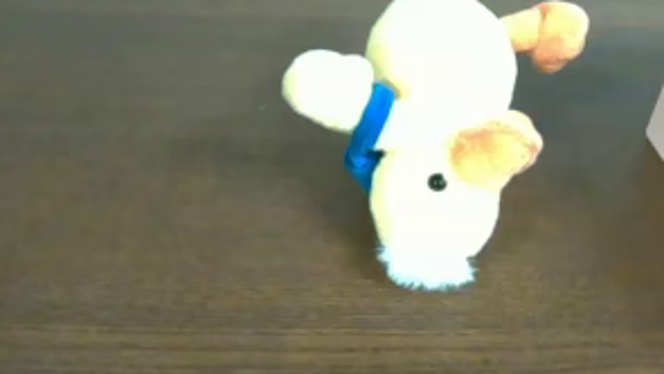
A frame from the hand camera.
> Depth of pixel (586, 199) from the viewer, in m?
0.320 meters
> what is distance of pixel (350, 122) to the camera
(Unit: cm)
26.6 centimeters
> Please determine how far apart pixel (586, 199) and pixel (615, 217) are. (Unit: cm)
1.5 centimeters
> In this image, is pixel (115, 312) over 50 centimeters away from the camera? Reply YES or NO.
NO
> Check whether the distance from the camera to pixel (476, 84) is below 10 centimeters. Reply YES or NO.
NO
